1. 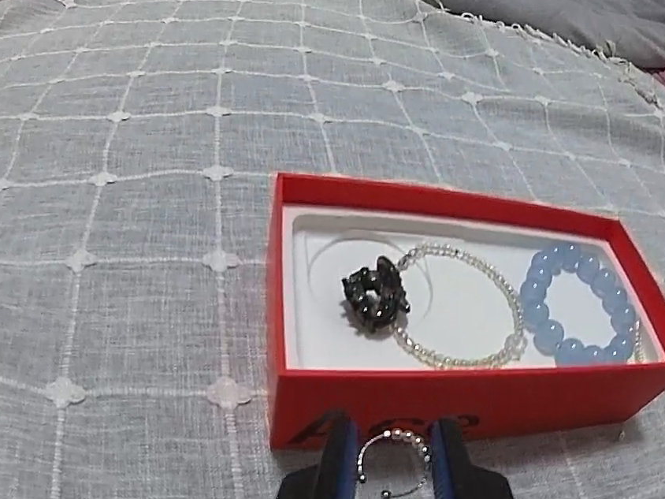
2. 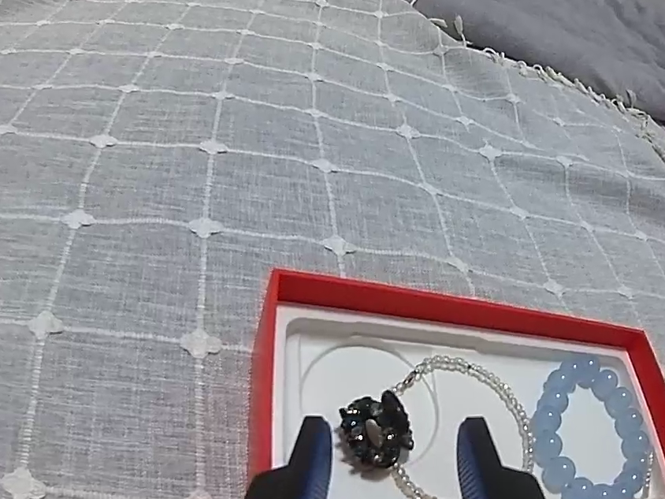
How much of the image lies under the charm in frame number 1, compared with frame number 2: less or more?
more

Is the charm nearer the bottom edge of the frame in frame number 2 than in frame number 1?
yes

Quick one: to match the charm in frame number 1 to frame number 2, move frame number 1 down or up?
down

